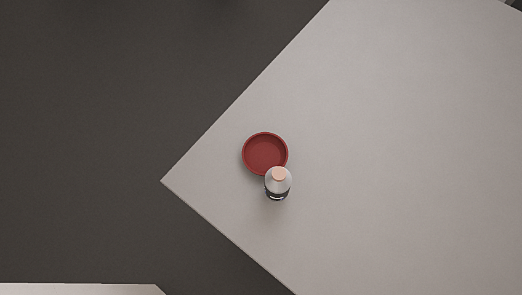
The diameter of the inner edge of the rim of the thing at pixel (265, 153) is 104 millimetres.
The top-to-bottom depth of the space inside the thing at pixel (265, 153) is 21 millimetres.
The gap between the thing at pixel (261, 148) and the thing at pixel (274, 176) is 5 millimetres.
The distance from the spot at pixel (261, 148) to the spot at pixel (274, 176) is 176 millimetres.
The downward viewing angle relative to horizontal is 68°.
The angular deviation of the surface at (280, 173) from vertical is 90°.
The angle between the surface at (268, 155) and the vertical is 90°.
